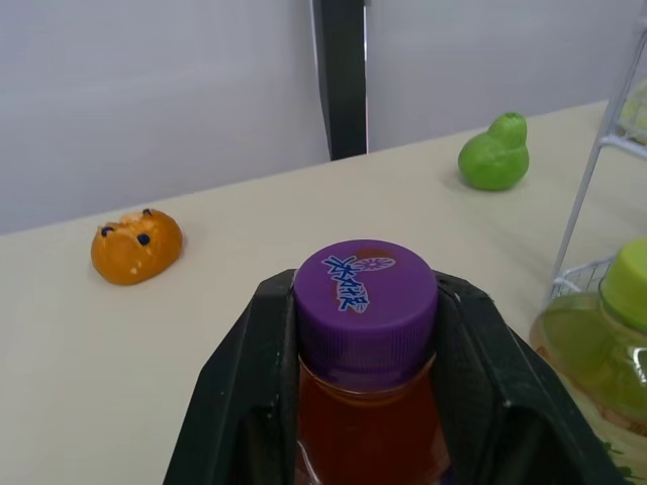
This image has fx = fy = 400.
### If the image were flipped top-to-bottom, would the green pear-shaped toy lie to the left or right of the purple cap near column 365, row 293?
right

### To keep the green pear-shaped toy in view, which half of the photo should you cover, the left or right?
left

### Which would take more copies to span the length of a table: the green pear-shaped toy or the purple cap near column 365, row 293?
the purple cap

### If one were laid flat on top of the other, which could end up completely hidden from above, the purple cap near column 365, row 293 or the green pear-shaped toy?
the purple cap

### If this image were a map with north pointing down, which of the purple cap near column 365, row 293 or the green pear-shaped toy would lie further north?
the purple cap

